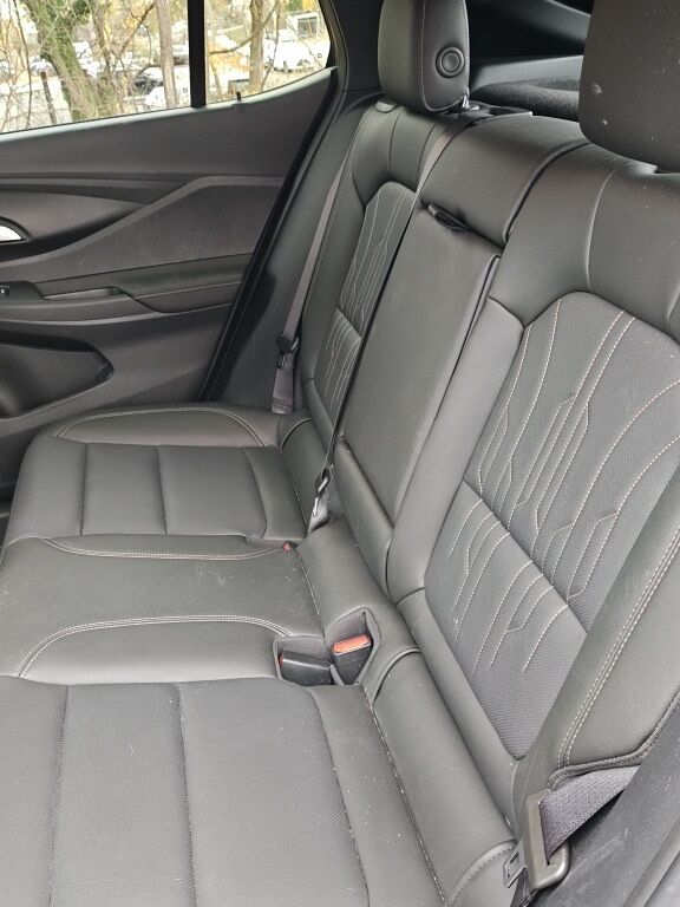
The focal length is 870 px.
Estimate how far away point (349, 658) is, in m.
1.07
